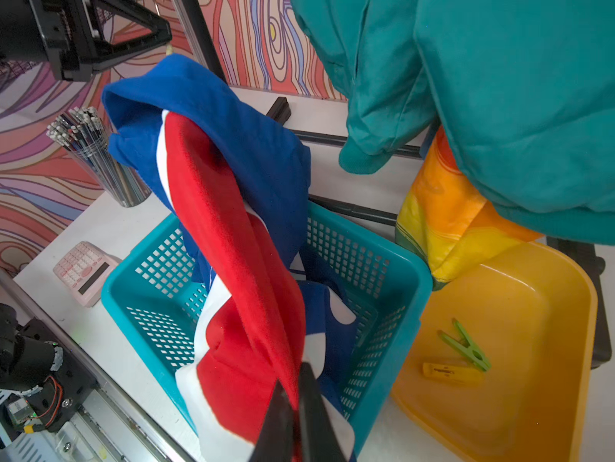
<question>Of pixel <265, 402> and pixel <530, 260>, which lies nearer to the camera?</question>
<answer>pixel <265, 402></answer>
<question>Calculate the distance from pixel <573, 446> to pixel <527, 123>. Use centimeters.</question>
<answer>27.1</answer>
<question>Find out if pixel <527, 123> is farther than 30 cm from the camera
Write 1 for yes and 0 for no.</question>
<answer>0</answer>
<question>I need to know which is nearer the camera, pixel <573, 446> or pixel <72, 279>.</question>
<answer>pixel <573, 446></answer>
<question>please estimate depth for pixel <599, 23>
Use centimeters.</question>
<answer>9.8</answer>
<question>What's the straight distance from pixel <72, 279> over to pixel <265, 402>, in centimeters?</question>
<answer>56.8</answer>
